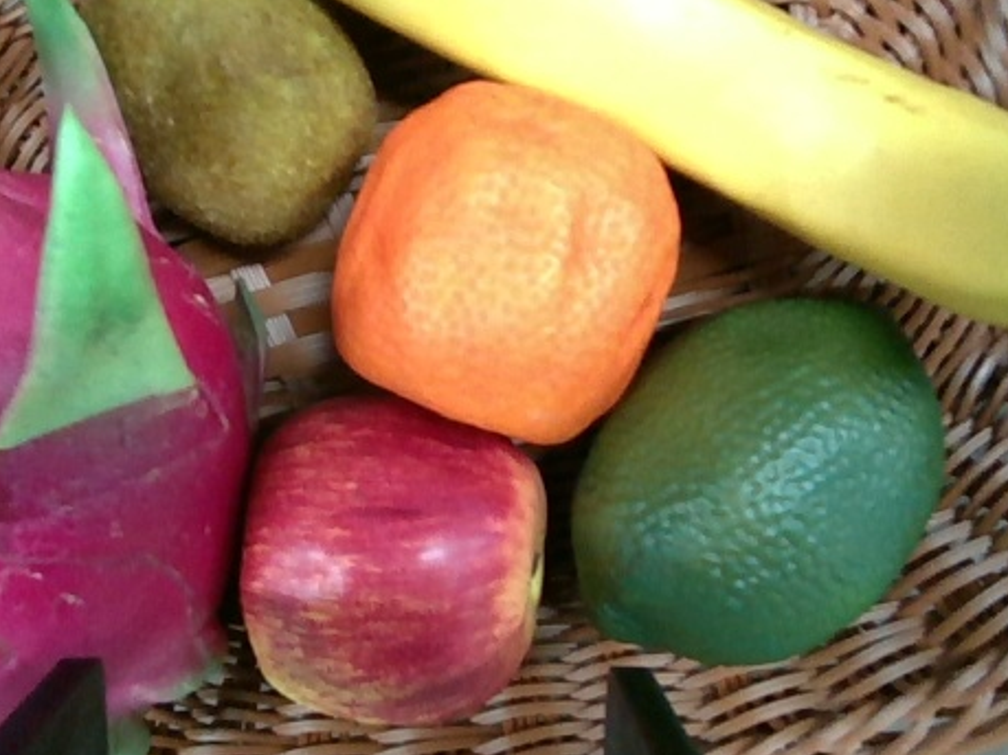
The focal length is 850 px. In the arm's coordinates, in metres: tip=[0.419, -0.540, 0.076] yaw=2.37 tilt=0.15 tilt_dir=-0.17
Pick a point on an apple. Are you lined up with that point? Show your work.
Apple: pixel (392, 562)
Where the gripper would land: (361, 703)
Error right in the picture ≈ 0.007 m
Error up in the picture ≈ 0.029 m
Picture right, in the arm's axes = (cos(yaw), sin(yaw)) = (cos(2.37), sin(2.37)) = (-0.717, 0.697)
Picture up, in the arm's axes = (-sin(yaw), cos(yaw)) = (-0.697, -0.717)
Move = error right · picture right + error up · picture up = 0.007 · (-0.717, 0.697) + 0.029 · (-0.697, -0.717) = (-0.025, -0.016) m
New position = tip + move = (0.419, -0.540) + (-0.025, -0.016) = (0.394, -0.556) m
Length of the move = √((-0.025)² + (-0.016)²) = 0.030 m
Lined up (within 0.02 m)? 0.030 ≥ 0.02, so no
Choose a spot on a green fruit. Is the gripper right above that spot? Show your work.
Green fruit: pixel (763, 479)
Where the gripper would land: (361, 703)
Error right in the picture ≈ 0.076 m
Error up in the picture ≈ 0.045 m
Picture right, in the arm's axes = (cos(yaw), sin(yaw)) = (cos(2.37), sin(2.37)) = (-0.717, 0.697)
Picture up, in the arm's axes = (-sin(yaw), cos(yaw)) = (-0.697, -0.717)
Move = error right · picture right + error up · picture up = 0.076 · (-0.717, 0.697) + 0.045 · (-0.697, -0.717) = (-0.086, 0.021) m
New position = tip + move = (0.419, -0.540) + (-0.086, 0.021) = (0.333, -0.519) m
Length of the move = √((-0.086)² + 0.021²) = 0.089 m
Lined up (within 0.02 m)? 0.089 ≥ 0.02, so no
